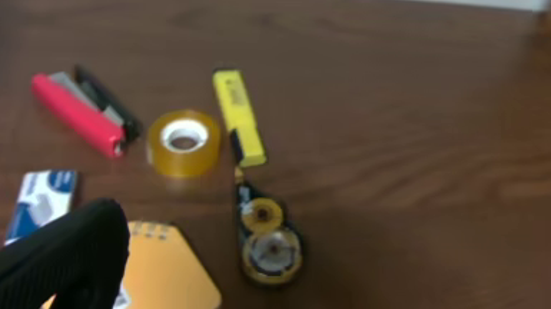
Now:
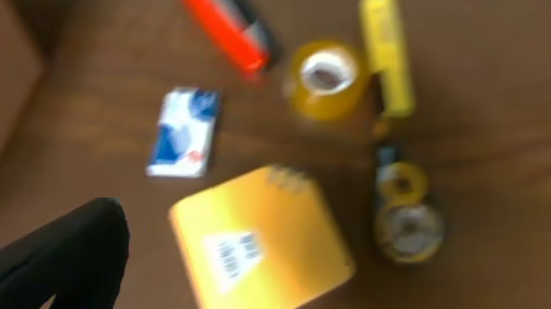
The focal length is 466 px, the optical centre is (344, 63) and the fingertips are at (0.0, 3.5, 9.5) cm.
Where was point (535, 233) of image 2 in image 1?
[386, 238]
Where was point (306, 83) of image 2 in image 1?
[166, 148]
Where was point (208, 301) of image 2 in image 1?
out of view
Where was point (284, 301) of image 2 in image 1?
out of view
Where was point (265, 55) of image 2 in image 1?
[122, 128]
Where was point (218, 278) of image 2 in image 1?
out of view
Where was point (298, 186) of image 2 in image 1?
[162, 234]
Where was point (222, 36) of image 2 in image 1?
[78, 121]
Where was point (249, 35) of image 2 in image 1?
[105, 116]
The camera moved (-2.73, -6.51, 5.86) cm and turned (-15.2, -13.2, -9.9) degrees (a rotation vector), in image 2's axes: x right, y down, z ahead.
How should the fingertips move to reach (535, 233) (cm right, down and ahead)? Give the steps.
Same point in image 1: (386, 238)
Lens distortion: small
With the camera's turn undone = (386, 238) rotated by (15.2, 13.2, 9.9) degrees = (472, 125)
Parallax in y = 125 − 233 = -108 px
Pixels from centre = 125 − 63 = 62 px
Depth = (focal length × move down − pixels from centre × move ahead) ÷ parallax = (466 × (-6.51) − 62 × 5.86) ÷ (-108) = (-3033.66 − 363.32) ÷ (-108) = -3396.98 ÷ (-108) = 31.5 cm
Right of the camera ≈ 13.0 cm
Down from the camera ≈ 11.6 cm
Offset = (right, down, depth) − fingertips = (13.0, 11.6, 31.5) − (0.0, 3.5, 9.5) = (13.0, 8.1, 22.0) cm
Is that point where the fingertips would close? no
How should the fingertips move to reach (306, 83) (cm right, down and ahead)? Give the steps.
Same point in image 1: (166, 148)
Lens distortion: small
With the camera's turn undone = (166, 148) rotated by (15.2, 13.2, 9.9) degrees = (281, 1)
Parallax in y = 1 − 83 = -82 px
Pixels from centre = 1 − 63 = -62 px
Depth = (focal length × move down − pixels from centre × move ahead) ÷ parallax = (466 × (-6.51) − (-62) × 5.86) ÷ (-82) = (-3033.66 − (-363.32)) ÷ (-82) = -2670.34 ÷ (-82) = 32.6 cm
Right of the camera = (x − centre x) × depth ÷ focal length = (306 − 344) × 32.6 ÷ 466 = -2.7 cm
Down from the camera = (y − centre y) × depth ÷ focal length = (83 − 63) × 32.6 ÷ 466 = 1.4 cm
Offset = (right, down, depth) − fingertips = (-2.7, 1.4, 32.6) − (0.0, 3.5, 9.5) = (-2.7, -2.1, 23.1) cm
Is that point where the fingertips would close? no
